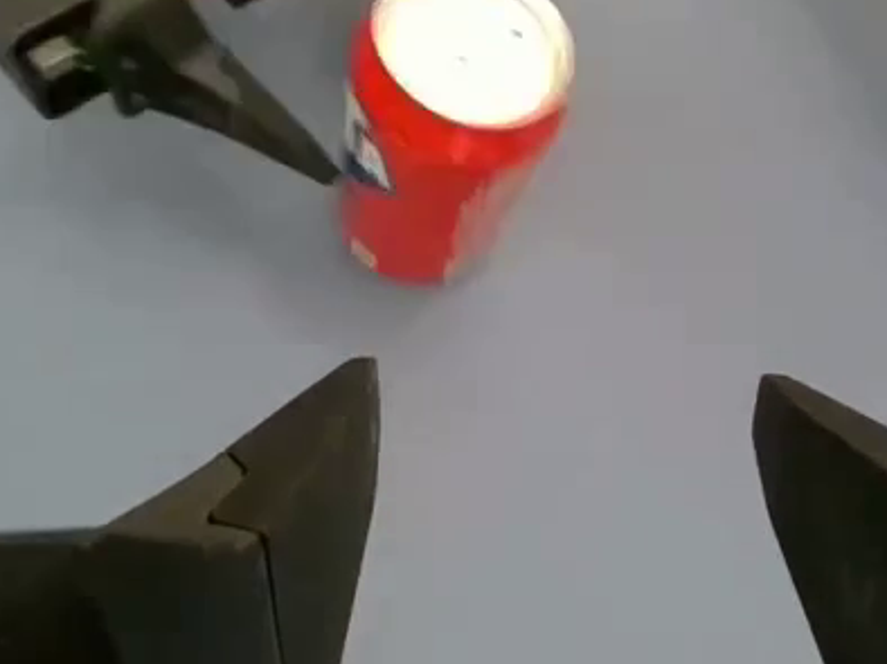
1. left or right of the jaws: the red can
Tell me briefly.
Going by the photo, left.
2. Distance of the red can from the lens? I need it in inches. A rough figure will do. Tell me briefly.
Looks like 7 inches.
